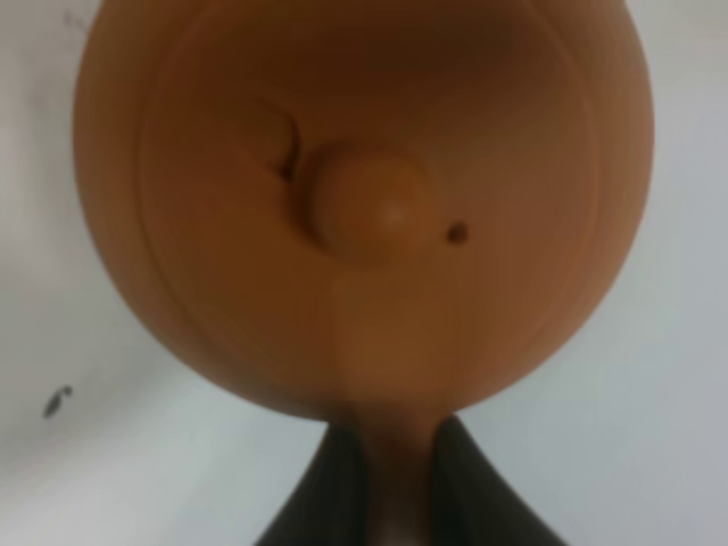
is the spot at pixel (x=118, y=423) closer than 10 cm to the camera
Nope.
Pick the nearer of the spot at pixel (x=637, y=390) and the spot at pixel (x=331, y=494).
That's the spot at pixel (x=331, y=494).
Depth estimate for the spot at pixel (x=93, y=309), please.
Depth: 17.4 cm.
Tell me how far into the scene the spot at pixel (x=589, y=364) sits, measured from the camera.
The spot at pixel (x=589, y=364) sits about 34.9 cm away.
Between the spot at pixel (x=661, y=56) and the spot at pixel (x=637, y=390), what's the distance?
Around 15.9 cm, point to point.
